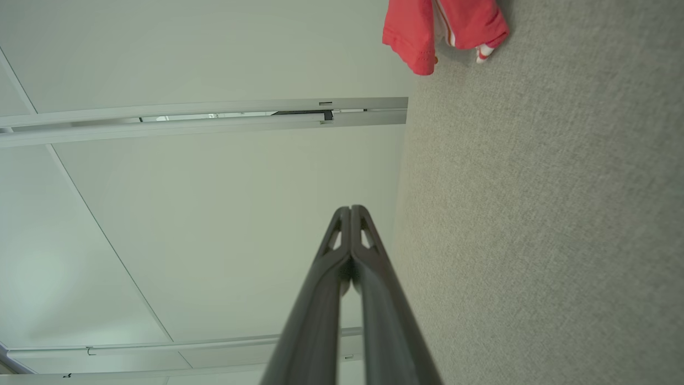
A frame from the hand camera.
garment (x, y): (429, 27)
nearer of the surface at (354, 356) and the surface at (557, 87): The surface at (557, 87).
